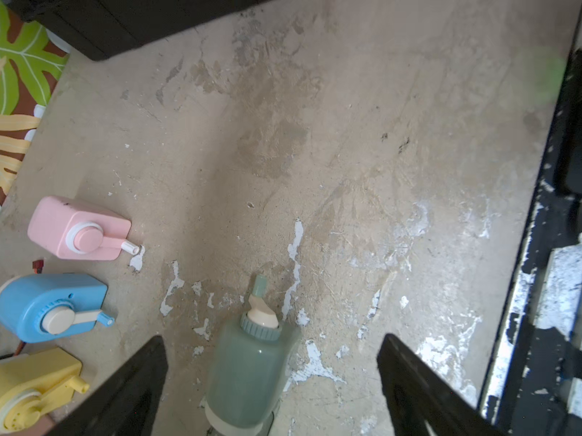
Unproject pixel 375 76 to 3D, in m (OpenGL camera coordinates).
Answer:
(0.093, 0.149, -0.278)

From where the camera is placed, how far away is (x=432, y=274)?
233 mm

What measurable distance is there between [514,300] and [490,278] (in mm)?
22

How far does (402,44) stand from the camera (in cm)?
27.7

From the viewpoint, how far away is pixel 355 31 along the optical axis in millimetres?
293

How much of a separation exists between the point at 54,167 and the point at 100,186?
11.9cm

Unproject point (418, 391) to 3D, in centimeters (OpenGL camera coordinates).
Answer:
(3.7, -4.8, -7.5)

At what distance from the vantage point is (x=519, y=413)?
0.20m

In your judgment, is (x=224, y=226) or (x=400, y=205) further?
(x=224, y=226)

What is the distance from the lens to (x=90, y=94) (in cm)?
39.0

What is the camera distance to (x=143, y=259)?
12.14 inches

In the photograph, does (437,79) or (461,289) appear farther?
(437,79)

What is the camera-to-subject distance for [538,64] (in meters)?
0.24

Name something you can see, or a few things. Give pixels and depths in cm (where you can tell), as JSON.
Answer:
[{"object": "crank", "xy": [260, 302]}, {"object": "tray", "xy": [566, 283], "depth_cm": 21.1}, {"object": "tabletop", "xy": [364, 151], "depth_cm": 26.6}, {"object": "green pencil sharpener", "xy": [250, 369], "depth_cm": 17.4}]

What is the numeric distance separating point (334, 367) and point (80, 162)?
1.486 feet

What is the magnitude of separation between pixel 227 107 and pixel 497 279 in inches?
13.14

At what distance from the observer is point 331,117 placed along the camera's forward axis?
0.28m

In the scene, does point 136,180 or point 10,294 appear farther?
point 136,180
